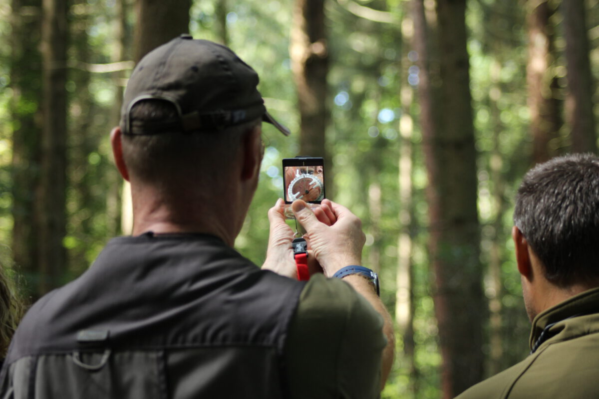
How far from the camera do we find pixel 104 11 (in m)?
14.0

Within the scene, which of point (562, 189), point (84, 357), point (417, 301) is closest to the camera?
point (84, 357)

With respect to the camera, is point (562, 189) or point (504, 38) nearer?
point (562, 189)

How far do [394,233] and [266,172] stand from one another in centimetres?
1280

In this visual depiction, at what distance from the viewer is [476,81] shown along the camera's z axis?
77.0 feet

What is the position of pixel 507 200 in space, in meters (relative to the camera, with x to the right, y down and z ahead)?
(6.10, 0.02, 17.83)

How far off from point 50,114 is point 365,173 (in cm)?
1288

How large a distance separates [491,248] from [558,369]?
18.3m

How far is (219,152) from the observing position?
1.54 m

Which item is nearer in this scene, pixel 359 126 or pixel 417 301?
pixel 417 301

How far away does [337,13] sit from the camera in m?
17.8

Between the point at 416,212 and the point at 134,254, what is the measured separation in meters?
22.0

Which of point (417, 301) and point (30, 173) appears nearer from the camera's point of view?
point (30, 173)

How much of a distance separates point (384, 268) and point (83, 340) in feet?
87.8

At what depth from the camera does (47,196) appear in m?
9.05

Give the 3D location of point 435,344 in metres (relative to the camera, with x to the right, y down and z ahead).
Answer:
(2.07, 2.22, 9.29)

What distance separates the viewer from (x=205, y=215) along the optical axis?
1553mm

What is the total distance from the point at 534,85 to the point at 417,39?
354 centimetres

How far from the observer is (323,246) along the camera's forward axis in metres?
1.99

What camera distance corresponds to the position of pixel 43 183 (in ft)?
29.9

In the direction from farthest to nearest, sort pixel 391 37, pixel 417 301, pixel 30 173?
pixel 391 37, pixel 417 301, pixel 30 173

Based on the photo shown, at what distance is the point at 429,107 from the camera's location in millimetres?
10125

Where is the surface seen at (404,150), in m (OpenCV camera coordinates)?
(3.26, -1.52, 18.97)
